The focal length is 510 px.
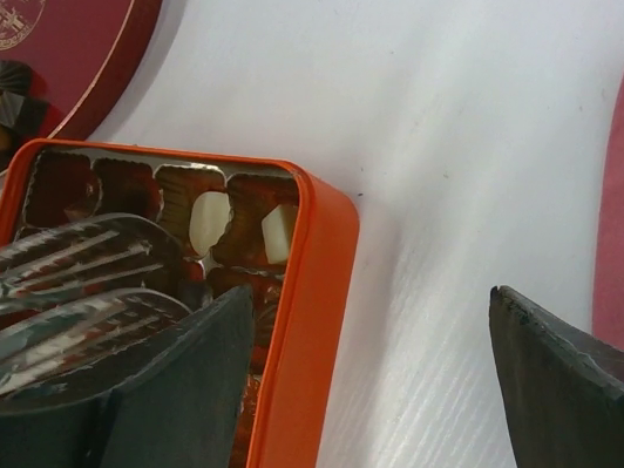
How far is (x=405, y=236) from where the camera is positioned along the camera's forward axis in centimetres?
24.8

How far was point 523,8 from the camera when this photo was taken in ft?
0.787

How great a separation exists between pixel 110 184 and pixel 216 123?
69 mm

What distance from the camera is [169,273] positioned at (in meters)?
0.262

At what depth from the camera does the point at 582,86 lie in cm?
22.2

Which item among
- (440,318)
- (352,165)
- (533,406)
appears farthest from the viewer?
(352,165)

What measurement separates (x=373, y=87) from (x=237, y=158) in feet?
0.289

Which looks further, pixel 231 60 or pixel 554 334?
pixel 231 60

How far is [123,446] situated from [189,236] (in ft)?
0.652

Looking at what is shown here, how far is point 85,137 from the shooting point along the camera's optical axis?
0.352 m

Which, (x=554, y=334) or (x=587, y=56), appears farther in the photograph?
(x=587, y=56)

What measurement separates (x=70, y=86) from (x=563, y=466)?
1.237 ft

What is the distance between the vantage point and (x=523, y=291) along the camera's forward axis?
219 mm

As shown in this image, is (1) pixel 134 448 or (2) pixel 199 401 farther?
(2) pixel 199 401

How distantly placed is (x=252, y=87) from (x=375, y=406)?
192 millimetres

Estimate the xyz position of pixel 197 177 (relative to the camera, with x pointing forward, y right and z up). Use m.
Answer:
(0.258, -0.055, 0.028)

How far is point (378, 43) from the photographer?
0.894 feet

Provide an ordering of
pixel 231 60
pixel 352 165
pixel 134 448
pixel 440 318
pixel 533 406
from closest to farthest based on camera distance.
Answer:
pixel 134 448 → pixel 533 406 → pixel 440 318 → pixel 352 165 → pixel 231 60

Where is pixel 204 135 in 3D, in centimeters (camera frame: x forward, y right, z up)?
(31.4, -6.3, 5.9)

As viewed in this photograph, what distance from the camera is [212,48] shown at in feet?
1.057

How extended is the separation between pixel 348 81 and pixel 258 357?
15.2 centimetres

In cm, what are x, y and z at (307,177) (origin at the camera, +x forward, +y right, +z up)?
(21.6, -0.1, 2.4)

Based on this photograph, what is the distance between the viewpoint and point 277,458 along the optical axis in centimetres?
21.4
